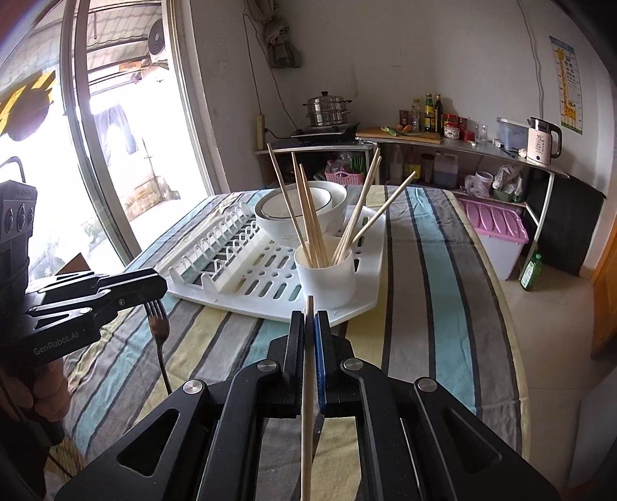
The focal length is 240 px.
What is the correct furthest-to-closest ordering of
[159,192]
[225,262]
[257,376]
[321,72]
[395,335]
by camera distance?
[159,192]
[321,72]
[225,262]
[395,335]
[257,376]

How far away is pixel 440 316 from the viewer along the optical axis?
24.8 cm

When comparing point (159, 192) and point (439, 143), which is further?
point (159, 192)

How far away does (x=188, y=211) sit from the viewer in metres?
0.673

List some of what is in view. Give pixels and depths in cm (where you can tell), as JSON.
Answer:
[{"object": "fork", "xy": [158, 328], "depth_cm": 15.6}, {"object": "kettle", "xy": [540, 143]}, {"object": "single wooden chopstick", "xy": [307, 405], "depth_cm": 9.7}, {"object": "steamer pot", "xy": [328, 110], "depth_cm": 121.8}]

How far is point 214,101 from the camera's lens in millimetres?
1040

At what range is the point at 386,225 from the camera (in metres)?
0.430

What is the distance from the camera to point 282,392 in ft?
0.222

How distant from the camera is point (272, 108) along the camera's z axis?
1417mm

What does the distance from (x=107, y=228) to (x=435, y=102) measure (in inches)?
75.24

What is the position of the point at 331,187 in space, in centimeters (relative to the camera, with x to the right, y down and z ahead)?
(4.0, -11.2, 40.9)

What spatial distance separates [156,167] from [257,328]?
3627 mm

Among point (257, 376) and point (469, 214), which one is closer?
point (257, 376)

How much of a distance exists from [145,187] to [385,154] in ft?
11.599

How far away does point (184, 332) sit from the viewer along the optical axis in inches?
11.15

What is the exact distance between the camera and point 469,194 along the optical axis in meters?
1.202

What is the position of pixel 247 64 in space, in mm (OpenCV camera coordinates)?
(-375, -1178, 1123)

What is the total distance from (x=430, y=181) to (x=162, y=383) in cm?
160.4
